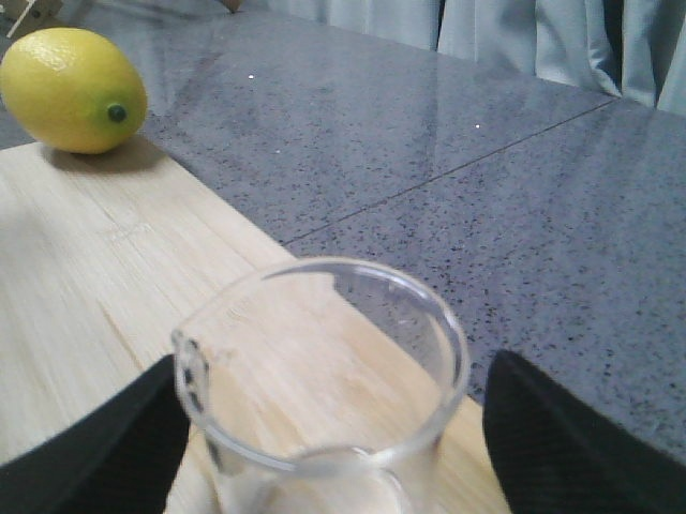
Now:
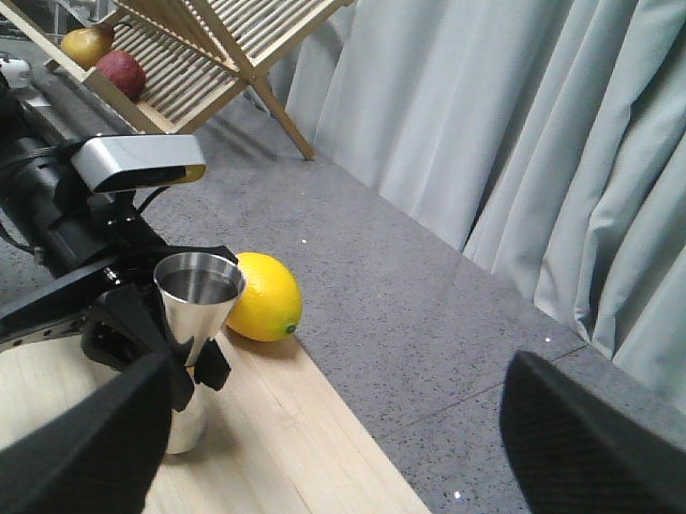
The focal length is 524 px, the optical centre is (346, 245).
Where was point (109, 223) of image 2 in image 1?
moved
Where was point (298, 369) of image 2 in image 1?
[155, 177]
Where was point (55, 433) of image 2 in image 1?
on the gripper
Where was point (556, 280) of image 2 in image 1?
[558, 28]
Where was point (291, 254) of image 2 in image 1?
[192, 87]
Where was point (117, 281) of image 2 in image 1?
out of view
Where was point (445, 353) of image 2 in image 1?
[405, 140]
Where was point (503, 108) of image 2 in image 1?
out of view
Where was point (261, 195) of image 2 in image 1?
[163, 47]
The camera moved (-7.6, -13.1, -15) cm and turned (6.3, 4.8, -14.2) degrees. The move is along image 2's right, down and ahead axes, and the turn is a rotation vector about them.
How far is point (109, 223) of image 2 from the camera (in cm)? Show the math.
Same point in image 1: it moved, so can't triangulate
Depth ≈ 30.9 cm
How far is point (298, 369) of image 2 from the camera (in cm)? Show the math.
Same point in image 1: (155, 177)
Lens distortion: small
Without the rotation = (155, 177) rotated by (-6.3, -4.8, 14.2) degrees = (123, 182)
Parallax in y = 182 − 369 = -187 px
Pixels from centre = 182 − 245 = -63 px
Depth = (focal length × move down − pixels from centre × move ahead) / parallax = (524 × (-13.1) − (-63) × (-15)) / (-187) = (-6864.4 − 945) / (-187) = -7809.4 / (-187) = 41.8 cm
